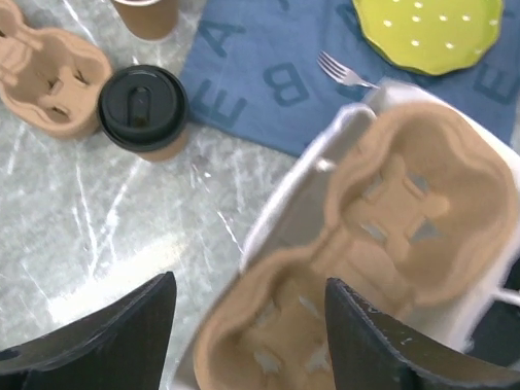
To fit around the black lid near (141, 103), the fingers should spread 85 mm.
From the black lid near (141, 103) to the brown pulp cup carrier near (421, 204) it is 272 mm.
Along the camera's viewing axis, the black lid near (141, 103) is 385 mm out.
